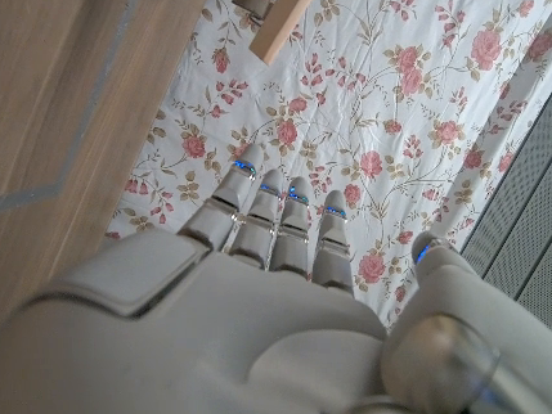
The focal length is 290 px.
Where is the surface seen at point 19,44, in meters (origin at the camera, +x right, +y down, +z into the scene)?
(-0.205, -0.122, 0.256)

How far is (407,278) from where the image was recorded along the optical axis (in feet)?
2.656

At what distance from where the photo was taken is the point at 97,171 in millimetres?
497

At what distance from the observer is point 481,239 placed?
1522 millimetres

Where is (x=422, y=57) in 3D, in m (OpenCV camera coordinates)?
(0.362, -0.341, 0.670)

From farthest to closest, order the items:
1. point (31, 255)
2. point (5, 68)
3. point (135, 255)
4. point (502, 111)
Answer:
point (502, 111) > point (31, 255) > point (5, 68) > point (135, 255)

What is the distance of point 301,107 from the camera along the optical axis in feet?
2.235

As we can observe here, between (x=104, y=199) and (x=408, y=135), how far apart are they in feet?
2.301

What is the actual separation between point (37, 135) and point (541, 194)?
6.146ft

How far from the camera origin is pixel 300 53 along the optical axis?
653 millimetres

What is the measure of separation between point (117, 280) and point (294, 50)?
68.4cm

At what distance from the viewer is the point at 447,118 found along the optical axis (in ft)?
2.314

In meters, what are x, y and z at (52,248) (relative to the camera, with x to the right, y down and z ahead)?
(-0.338, 0.059, 0.476)

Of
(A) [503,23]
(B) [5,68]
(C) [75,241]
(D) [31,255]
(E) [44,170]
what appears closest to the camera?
(B) [5,68]

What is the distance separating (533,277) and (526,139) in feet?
2.516

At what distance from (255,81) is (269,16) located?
40.6 centimetres

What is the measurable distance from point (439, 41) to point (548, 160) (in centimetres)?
123.2

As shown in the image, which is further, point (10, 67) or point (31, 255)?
point (31, 255)

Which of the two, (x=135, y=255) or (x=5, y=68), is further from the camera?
(x=5, y=68)

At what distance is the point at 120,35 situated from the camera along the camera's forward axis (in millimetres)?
378

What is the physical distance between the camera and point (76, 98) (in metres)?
0.357

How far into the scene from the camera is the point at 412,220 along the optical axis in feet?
2.520

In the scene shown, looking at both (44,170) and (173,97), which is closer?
(44,170)
